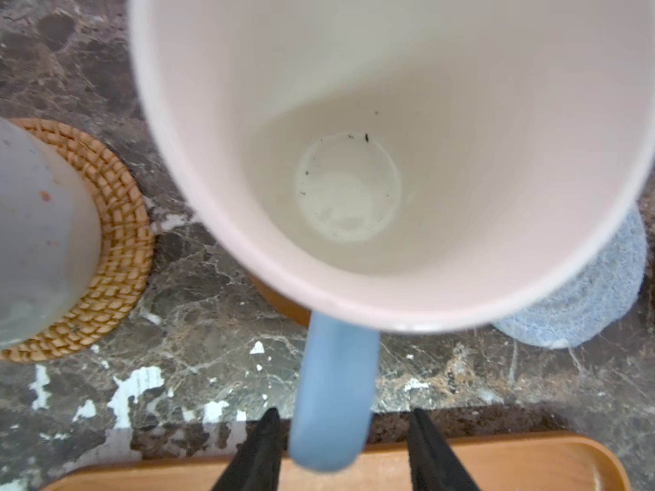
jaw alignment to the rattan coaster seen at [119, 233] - 106 millimeters left / 36 millimeters up
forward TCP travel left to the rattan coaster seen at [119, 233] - 65 millimeters
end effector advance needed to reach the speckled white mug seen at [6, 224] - 20 millimeters
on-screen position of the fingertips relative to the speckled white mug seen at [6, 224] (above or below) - below
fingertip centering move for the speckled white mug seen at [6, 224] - 102 millimeters left / 57 millimeters up
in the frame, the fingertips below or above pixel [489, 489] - above
